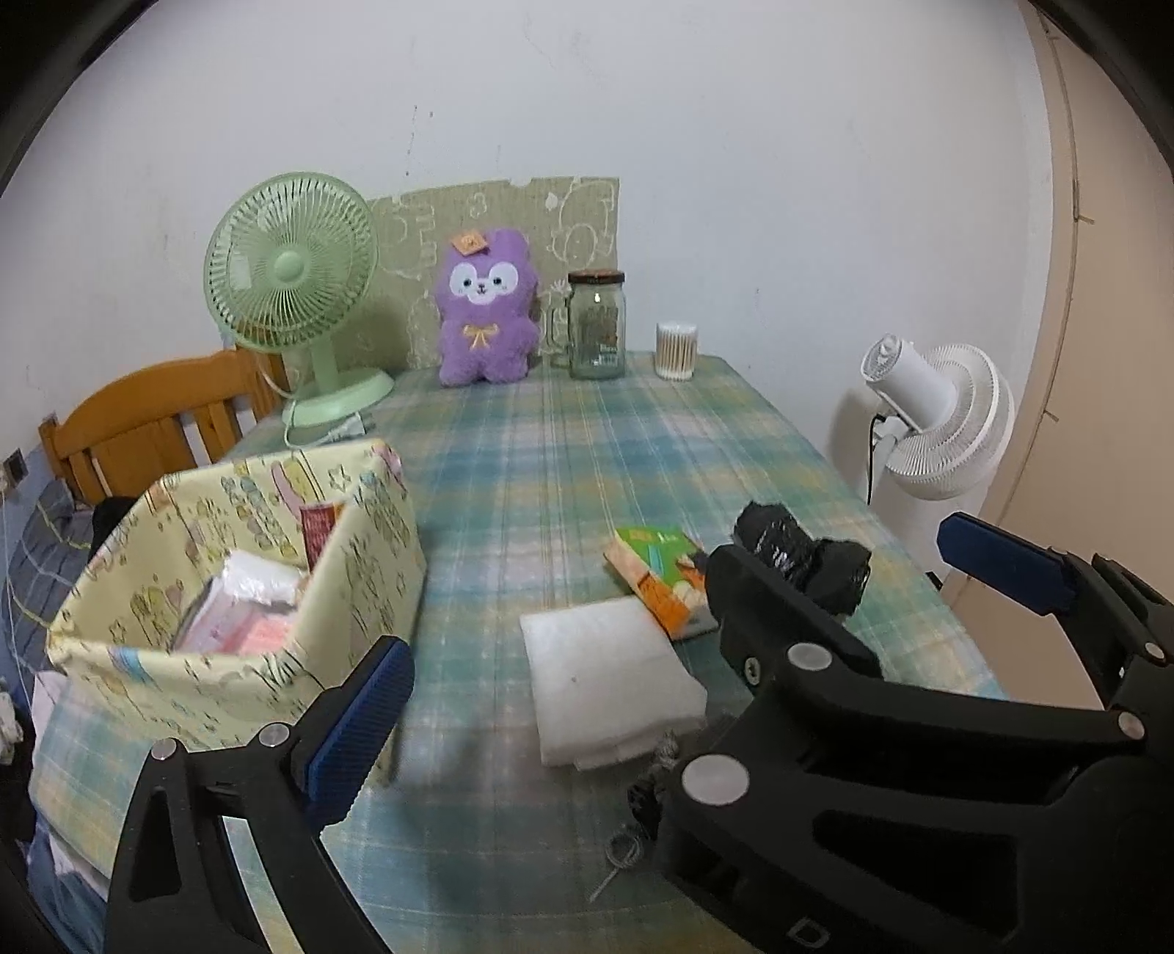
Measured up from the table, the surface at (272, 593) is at 31 millimetres.
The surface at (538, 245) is 177 millimetres above the table.
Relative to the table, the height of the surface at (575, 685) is 23 millimetres.
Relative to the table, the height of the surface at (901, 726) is 155 millimetres.
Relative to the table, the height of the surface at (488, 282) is 135 millimetres.
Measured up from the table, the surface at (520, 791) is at 0 millimetres.
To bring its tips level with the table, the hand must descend 97 millimetres.
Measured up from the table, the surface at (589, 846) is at 0 millimetres.
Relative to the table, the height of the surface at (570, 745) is 19 millimetres.
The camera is 202 millimetres above the table.
